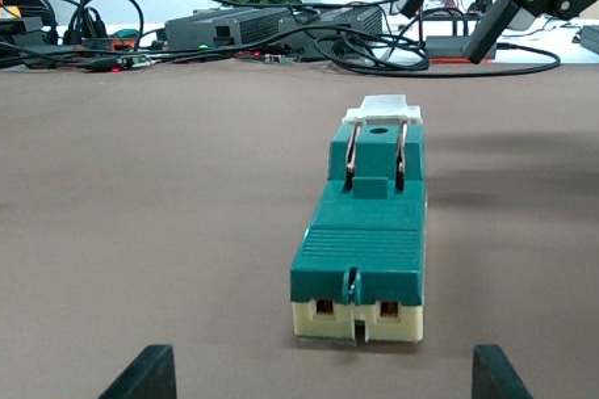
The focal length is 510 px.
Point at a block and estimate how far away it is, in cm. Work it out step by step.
Position in the image: (361, 236)
Edge pixels: (312, 217), (424, 219)
Size in pixels = sqrt((424 - 312)**2 + (219 - 217)**2) = 112 px
True size ~ 4.3 cm
Depth = focal length * true size / size in pixels = 510 * 4.3 / 112 = 19.6 cm
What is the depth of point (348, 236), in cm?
18.2
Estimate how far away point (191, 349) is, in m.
0.174
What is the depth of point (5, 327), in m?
0.188
